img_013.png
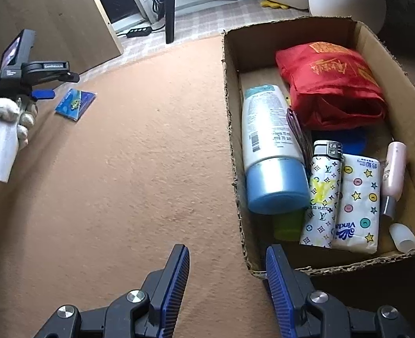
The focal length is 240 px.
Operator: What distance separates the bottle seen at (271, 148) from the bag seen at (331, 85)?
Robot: 8.7 cm.
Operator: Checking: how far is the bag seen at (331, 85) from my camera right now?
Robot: 18.3 cm.
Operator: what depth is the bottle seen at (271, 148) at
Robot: 16.8 cm.
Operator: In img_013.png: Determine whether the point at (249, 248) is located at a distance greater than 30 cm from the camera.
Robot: Nope.
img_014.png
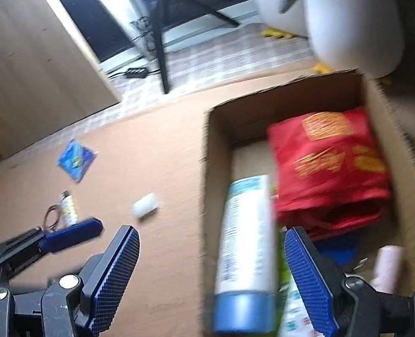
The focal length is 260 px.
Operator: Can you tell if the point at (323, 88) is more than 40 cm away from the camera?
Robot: Nope.
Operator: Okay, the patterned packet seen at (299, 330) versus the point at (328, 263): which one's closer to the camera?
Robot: The point at (328, 263).
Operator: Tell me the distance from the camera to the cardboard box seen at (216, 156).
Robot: 25.7 cm.
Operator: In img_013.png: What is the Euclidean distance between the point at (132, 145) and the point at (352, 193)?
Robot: 24.8 cm.
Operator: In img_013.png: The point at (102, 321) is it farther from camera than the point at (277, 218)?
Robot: Nope.
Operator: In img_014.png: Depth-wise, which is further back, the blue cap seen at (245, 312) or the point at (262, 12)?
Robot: The point at (262, 12).
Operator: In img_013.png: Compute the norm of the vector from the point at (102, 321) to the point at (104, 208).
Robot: 21.2 cm.
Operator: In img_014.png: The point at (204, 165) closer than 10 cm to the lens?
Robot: Nope.
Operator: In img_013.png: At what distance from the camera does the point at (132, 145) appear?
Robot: 29.3 cm.
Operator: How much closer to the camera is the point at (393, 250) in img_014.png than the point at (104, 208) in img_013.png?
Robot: 10.4 cm.
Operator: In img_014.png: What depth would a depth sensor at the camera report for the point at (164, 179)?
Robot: 33.2 cm.
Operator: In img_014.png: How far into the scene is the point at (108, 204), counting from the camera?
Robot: 35.6 cm.
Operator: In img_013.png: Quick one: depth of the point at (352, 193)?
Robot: 15.3 cm.
